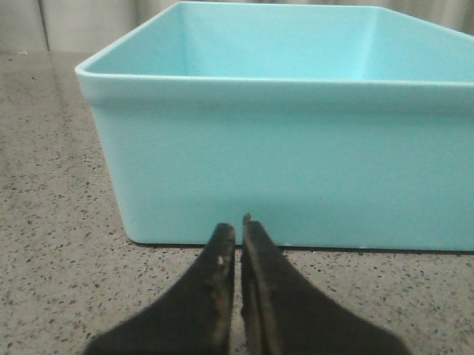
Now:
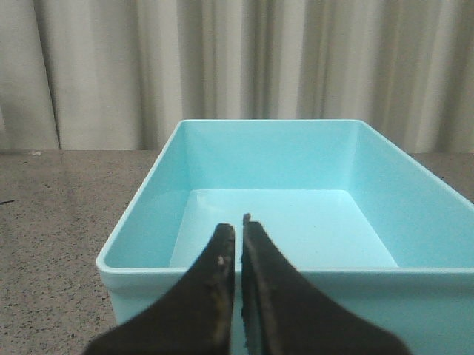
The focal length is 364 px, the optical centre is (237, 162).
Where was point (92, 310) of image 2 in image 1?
[81, 176]
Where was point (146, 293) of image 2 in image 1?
[136, 109]
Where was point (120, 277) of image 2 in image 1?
[104, 84]
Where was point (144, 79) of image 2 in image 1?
out of view
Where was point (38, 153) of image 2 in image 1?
[25, 53]
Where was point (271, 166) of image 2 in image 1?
[277, 60]
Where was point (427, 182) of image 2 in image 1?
[458, 44]
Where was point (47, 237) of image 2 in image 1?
[34, 119]
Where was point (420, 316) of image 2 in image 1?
[451, 149]
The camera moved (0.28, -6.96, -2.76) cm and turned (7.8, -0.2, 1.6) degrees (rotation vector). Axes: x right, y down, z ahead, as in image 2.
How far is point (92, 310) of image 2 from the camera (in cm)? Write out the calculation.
In image 1: (81, 176)
Lens distortion: small
With the camera's turn undone = (81, 176) rotated by (-7.8, 0.2, -1.6) degrees = (81, 231)
Disparity in y = 231 − 310 = -79 px
Pixels from centre = 231 − 162 = 69 px
Depth = (focal length × move down − pixels from centre × move ahead) / disparity = (364 × (-6.96) − 69 × (-2.76)) / (-79) = (-2533.44 − (-190.44)) / (-79) = -2343 / (-79) = 29.7 cm
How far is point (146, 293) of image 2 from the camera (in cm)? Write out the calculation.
In image 1: (136, 109)
Lens distortion: small
With the camera's turn undone = (136, 109) rotated by (-7.8, 0.2, -1.6) degrees = (138, 162)
Disparity in y = 162 − 293 = -131 px
Pixels from centre = 162 − 162 = 0 px
Depth = (focal length × move down − pixels from centre × move ahead) / disparity = (364 × (-6.96) − 0 × (-2.76)) / (-131) = (-2533.44 − 0) / (-131) = -2533.44 / (-131) = 19.3 cm
